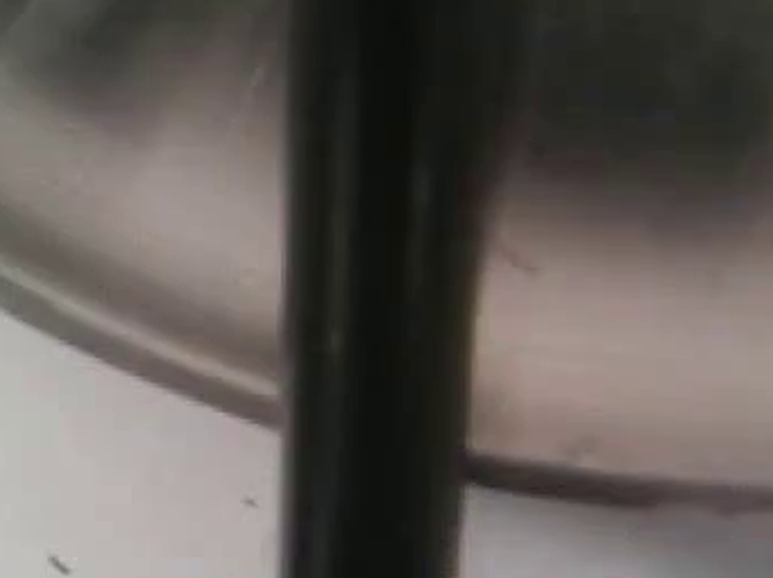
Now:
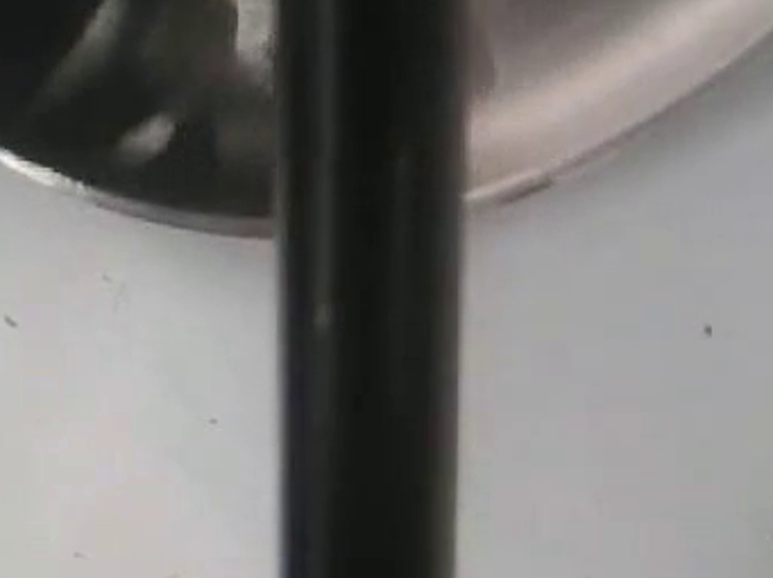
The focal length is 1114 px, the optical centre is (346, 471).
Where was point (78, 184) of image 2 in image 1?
moved
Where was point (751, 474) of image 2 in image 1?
out of view
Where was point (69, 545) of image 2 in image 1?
out of view
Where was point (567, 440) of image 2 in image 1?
out of view
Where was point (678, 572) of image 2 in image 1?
out of view
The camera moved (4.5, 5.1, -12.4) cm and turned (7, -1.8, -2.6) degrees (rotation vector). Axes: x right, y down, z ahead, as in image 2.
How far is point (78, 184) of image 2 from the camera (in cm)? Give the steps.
Match in image 1: it moved, so can't triangulate
Depth by eye: about 22.6 cm
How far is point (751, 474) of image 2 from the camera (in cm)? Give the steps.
Match in image 1: out of view, so can't triangulate
Depth by eye: about 21.5 cm
